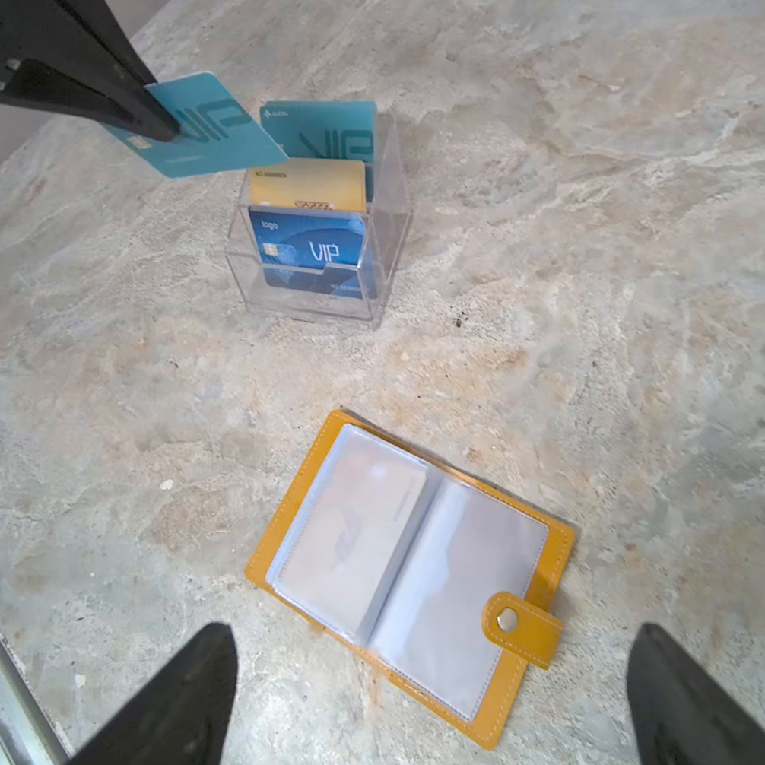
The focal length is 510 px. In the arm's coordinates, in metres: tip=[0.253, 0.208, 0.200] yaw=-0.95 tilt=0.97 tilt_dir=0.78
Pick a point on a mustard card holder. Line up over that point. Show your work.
Mustard card holder: at (411, 582)
Spot straight below the gripper: (500, 653)
Error right in the image ≈ -0.045 m
Error up in the image ≈ 0.031 m
Image right, in the arm's axes = (cos(yaw), sin(yaw)) = (cos(-0.95), sin(-0.95)) = (0.582, -0.813)
Image up, in the arm's axes = (-sin(yaw), cos(yaw)) = (0.813, 0.582)
Move = error right × image right + error up × image up = -0.045 × (0.582, -0.813) + 0.031 × (0.813, 0.582) = (-0.001, 0.055) m
New position = tip + move = (0.253, 0.208) + (-0.001, 0.055) = (0.252, 0.263) m
Distance to move = √((-0.001)² + 0.055²) = 0.055 m
Lined up before moving (within 0.02 m)? 0.055 ≥ 0.02, so no
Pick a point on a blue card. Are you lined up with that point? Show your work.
Blue card: at (309, 247)
Spot straight below the gripper: (500, 653)
Error right in the image ≈ -0.109 m
Error up in the image ≈ 0.226 m
Image right, in the arm's axes = (cos(yaw), sin(yaw)) = (cos(-0.95), sin(-0.95)) = (0.582, -0.813)
Image up, in the arm's axes = (-sin(yaw), cos(yaw)) = (0.813, 0.582)
Move = error right × image right + error up × image up = -0.109 × (0.582, -0.813) + 0.226 × (0.813, 0.582) = (0.120, 0.220) m
New position = tip + move = (0.253, 0.208) + (0.120, 0.220) = (0.373, 0.428) m
Distance to move = √(0.120² + 0.220²) = 0.251 m
Lined up (within 0.02 m)? 0.251 ≥ 0.02, so no
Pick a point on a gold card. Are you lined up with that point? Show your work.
Gold card: at (309, 184)
Spot straight below the gripper: (500, 653)
Error right in the image ≈ -0.103 m
Error up in the image ≈ 0.258 m
Image right, in the arm's axes = (cos(yaw), sin(yaw)) = (cos(-0.95), sin(-0.95)) = (0.582, -0.813)
Image up, in the arm's axes = (-sin(yaw), cos(yaw)) = (0.813, 0.582)
Move = error right × image right + error up × image up = -0.103 × (0.582, -0.813) + 0.258 × (0.813, 0.582) = (0.150, 0.234) m
New position = tip + move = (0.253, 0.208) + (0.150, 0.234) = (0.403, 0.442) m
Distance to move = √(0.150² + 0.234²) = 0.278 m
Lined up (within 0.02 m)? 0.278 ≥ 0.02, so no
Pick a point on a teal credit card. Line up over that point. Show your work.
Teal credit card: at (223, 138)
Spot straight below the gripper: (500, 653)
Error right in the image ≈ -0.105 m
Error up in the image ≈ 0.204 m
Image right, in the arm's axes = (cos(yaw), sin(yaw)) = (cos(-0.95), sin(-0.95)) = (0.582, -0.813)
Image up, in the arm's axes = (-sin(yaw), cos(yaw)) = (0.813, 0.582)
Move = error right × image right + error up × image up = -0.105 × (0.582, -0.813) + 0.204 × (0.813, 0.582) = (0.105, 0.204) m
New position = tip + move = (0.253, 0.208) + (0.105, 0.204) = (0.358, 0.412) m
Distance to move = √(0.105² + 0.204²) = 0.229 m
Lined up before moving (within 0.02 m)? 0.229 ≥ 0.02, so no
